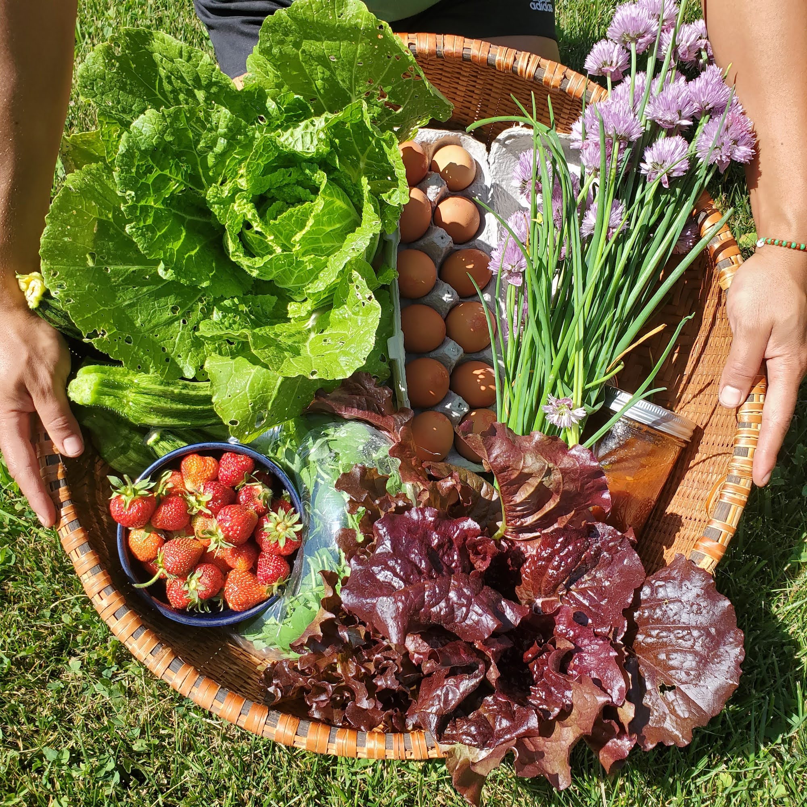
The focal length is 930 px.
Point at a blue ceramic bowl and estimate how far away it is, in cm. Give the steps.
Pixel: (143, 577)
Edge pixels: (174, 620), (227, 443)
Size in the image = sqrt((227 - 174)^2 + (620 - 443)^2) = 185 px
Actual size ≈ 15.5 cm
Distance = focal length * actual size / size in the image = 930 * 15.5 / 185 = 77.9 cm
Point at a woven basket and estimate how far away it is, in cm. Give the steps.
Pixel: (668, 531)
Edge pixels: (148, 666), (724, 231)
Size in the image = sqrt((724 - 148)^2 + (666 - 231)^2) = 722 px
Actual size ≈ 62.3 cm
Distance = focal length * actual size / size in the image = 930 * 62.3 / 722 = 80.2 cm
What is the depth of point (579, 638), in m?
0.706
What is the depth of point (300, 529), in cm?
79.1
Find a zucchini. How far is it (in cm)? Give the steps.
Pixel: (144, 397)
Edge pixels: (70, 382), (220, 418)
Size in the image = sqrt((220 - 70)^2 + (418 - 382)^2) = 154 px
Actual size ≈ 12.8 cm
Distance = focal length * actual size / size in the image = 930 * 12.8 / 154 = 77.3 cm
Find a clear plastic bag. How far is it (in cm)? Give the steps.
Pixel: (322, 516)
Edge pixels: (273, 659), (339, 419)
Size in the image = sqrt((339 - 273)^2 + (659 - 419)^2) = 249 px
Actual size ≈ 21.2 cm
Distance = focal length * actual size / size in the image = 930 * 21.2 / 249 = 79.2 cm
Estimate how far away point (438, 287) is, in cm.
89.0
